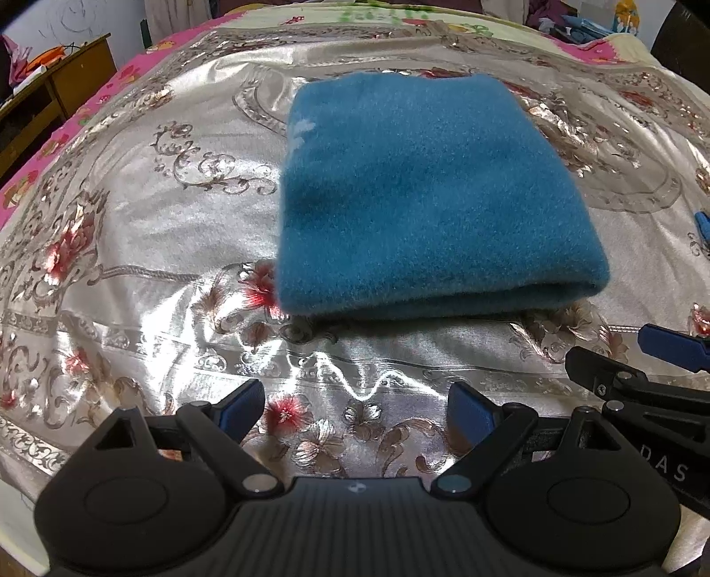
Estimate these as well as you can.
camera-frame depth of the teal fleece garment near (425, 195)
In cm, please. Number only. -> 19.1
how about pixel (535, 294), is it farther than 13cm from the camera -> yes
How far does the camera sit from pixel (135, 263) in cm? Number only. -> 21.2
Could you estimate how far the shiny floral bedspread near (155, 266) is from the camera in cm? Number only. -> 21.1
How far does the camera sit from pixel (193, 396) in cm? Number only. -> 17.2
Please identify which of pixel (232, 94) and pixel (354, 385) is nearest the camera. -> pixel (354, 385)
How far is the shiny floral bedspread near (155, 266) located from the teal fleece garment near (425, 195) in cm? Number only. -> 19.5
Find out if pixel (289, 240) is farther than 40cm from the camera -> no
